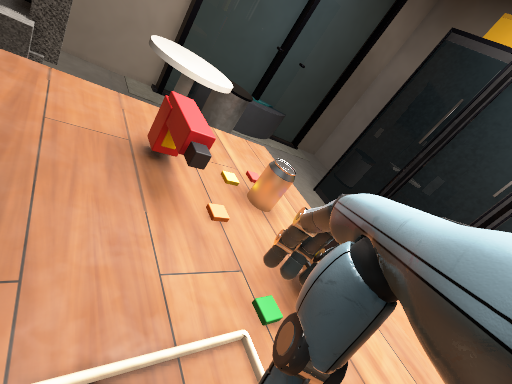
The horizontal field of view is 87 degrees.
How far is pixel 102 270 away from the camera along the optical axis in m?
0.295

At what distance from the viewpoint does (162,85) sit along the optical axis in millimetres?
2987

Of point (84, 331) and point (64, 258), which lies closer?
point (84, 331)

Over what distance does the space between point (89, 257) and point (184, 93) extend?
1961 millimetres

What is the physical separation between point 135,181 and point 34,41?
1186mm

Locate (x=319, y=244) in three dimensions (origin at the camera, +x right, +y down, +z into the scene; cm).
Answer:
(5.3, 4.4, 22.5)

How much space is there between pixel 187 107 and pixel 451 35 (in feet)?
10.745

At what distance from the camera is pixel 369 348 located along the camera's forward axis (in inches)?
17.56

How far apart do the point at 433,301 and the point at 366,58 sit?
478.6cm

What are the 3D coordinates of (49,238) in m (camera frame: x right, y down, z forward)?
(-0.220, 0.049, 0.289)

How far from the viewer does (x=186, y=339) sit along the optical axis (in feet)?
0.948

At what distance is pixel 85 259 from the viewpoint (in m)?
0.293

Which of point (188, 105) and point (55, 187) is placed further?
point (188, 105)

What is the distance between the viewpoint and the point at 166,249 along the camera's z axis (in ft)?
1.199

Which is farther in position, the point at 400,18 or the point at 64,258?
the point at 400,18

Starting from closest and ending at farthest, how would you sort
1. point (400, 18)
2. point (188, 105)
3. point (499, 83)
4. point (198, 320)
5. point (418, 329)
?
point (418, 329) → point (198, 320) → point (188, 105) → point (499, 83) → point (400, 18)

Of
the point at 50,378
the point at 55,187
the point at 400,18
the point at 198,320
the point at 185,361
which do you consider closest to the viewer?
the point at 50,378

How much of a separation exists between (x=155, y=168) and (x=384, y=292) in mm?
464

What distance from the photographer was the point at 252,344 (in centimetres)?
31.7

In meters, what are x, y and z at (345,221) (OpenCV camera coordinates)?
(0.041, 0.014, 0.125)

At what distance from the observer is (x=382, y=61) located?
4252 millimetres

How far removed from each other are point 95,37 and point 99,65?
0.256 meters

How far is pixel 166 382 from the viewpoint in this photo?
0.249 meters
